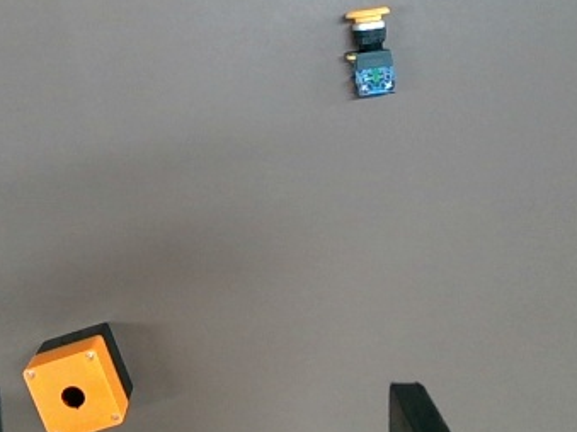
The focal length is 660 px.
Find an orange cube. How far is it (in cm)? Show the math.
Pixel: (80, 385)
Edges: (33, 399), (123, 372)
Apparent size = √((123 − 33)² + (399 − 372)²) = 94 px
True size ≈ 8.3 cm
Depth = focal length × true size / apparent size = 660 × 8.3 / 94 = 58.3 cm
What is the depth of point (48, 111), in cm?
61.9
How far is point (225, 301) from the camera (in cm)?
64.8
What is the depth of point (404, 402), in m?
0.14
